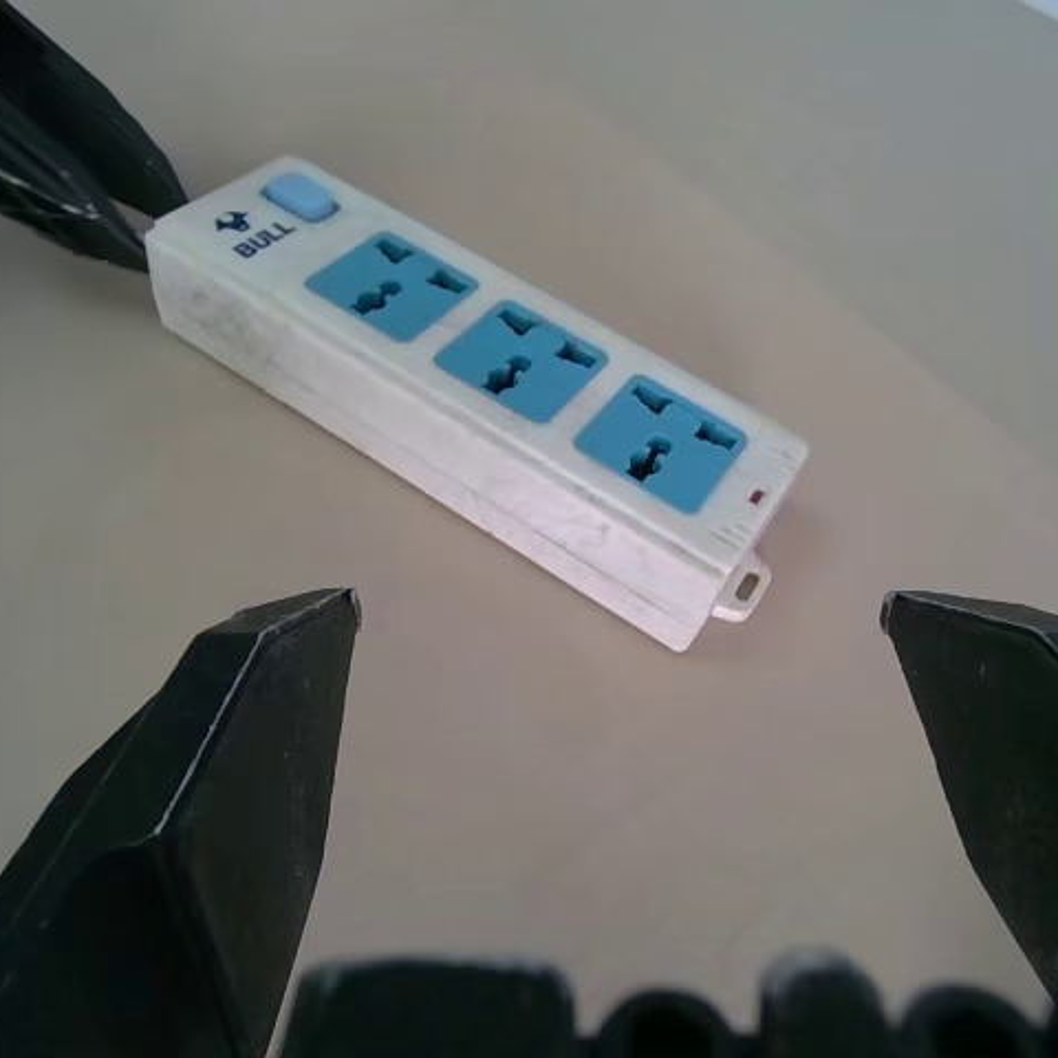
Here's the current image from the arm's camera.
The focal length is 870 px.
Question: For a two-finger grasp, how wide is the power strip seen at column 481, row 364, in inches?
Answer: 2.6 inches

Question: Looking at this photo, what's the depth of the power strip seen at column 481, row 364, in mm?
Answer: 230 millimetres

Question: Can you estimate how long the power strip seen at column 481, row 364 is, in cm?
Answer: 18.2 centimetres

